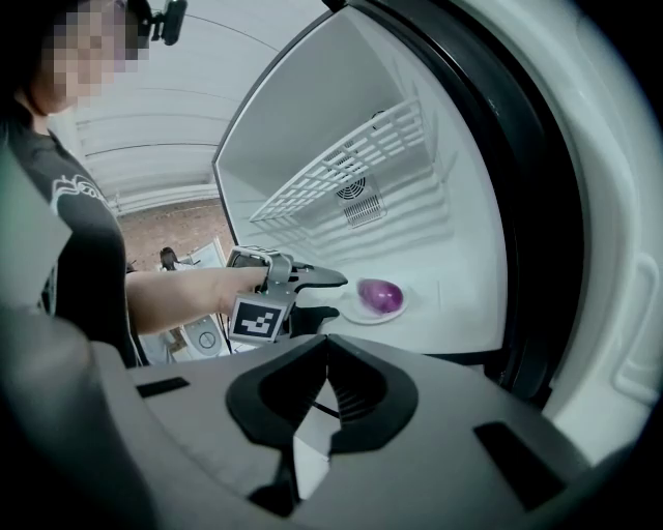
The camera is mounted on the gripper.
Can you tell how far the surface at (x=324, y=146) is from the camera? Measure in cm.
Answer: About 32.7 centimetres.
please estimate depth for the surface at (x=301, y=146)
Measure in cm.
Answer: About 31.5 centimetres.
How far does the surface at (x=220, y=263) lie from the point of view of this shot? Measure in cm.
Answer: About 152.3 centimetres.
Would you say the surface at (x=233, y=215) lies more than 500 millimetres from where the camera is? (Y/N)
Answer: N.
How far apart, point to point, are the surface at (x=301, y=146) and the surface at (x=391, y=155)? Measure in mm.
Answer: About 208 millimetres.
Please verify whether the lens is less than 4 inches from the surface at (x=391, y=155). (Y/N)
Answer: N.
